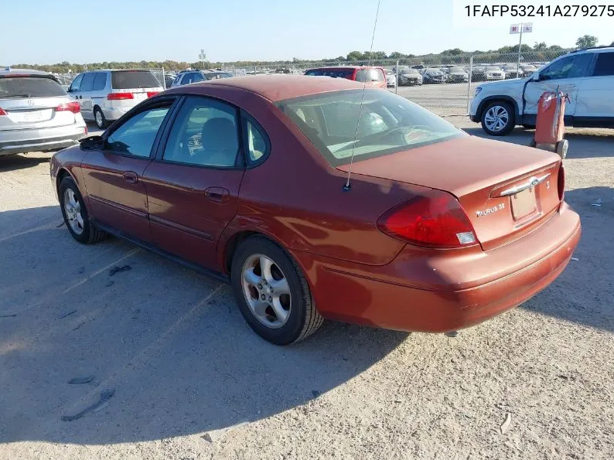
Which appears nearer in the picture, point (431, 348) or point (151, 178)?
point (431, 348)

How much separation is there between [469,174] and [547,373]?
1.23 metres

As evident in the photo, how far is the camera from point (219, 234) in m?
3.48

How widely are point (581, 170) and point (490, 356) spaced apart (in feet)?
19.8

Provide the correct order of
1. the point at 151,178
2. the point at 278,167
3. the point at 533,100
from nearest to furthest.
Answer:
the point at 278,167 → the point at 151,178 → the point at 533,100

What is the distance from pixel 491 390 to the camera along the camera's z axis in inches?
110

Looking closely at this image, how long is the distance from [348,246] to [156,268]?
8.54ft

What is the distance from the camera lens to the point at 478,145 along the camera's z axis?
11.1 ft

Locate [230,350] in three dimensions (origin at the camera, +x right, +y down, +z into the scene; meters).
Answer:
(-0.50, 0.78, 3.33)

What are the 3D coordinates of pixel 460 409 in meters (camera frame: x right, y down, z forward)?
(0.80, 0.93, 2.68)

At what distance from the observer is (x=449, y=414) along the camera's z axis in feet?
8.68

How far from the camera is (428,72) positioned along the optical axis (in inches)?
1324

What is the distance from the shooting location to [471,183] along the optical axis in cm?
262

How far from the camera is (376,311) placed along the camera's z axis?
272 centimetres

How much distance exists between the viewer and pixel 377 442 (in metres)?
2.48

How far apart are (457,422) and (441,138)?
186cm

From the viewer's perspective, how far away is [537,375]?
291 cm

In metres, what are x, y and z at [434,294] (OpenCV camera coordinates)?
(0.62, 0.31, 2.49)

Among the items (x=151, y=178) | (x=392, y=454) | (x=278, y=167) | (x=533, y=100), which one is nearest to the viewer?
(x=392, y=454)

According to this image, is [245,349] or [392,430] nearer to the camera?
[392,430]

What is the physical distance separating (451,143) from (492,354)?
4.50 ft

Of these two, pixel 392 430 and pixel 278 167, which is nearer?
pixel 392 430

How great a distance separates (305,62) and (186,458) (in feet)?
151
